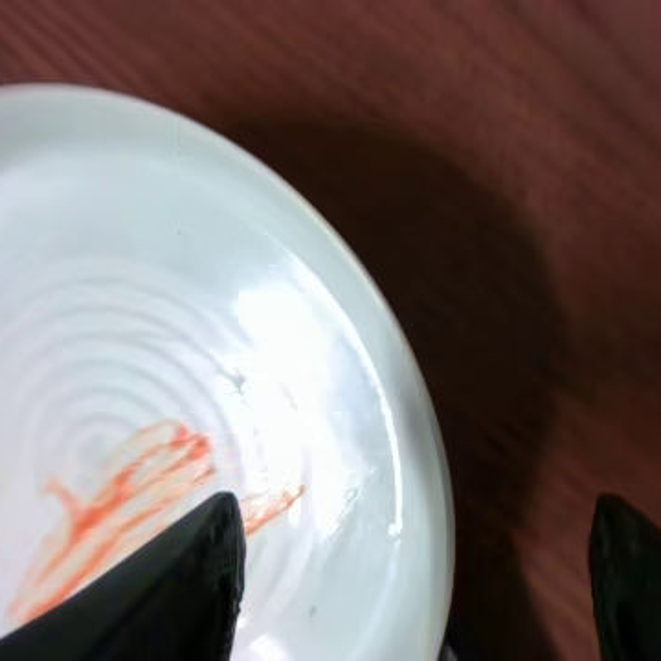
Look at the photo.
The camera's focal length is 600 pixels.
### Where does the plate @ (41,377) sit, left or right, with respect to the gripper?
left

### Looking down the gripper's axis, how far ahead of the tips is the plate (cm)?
7.5 centimetres

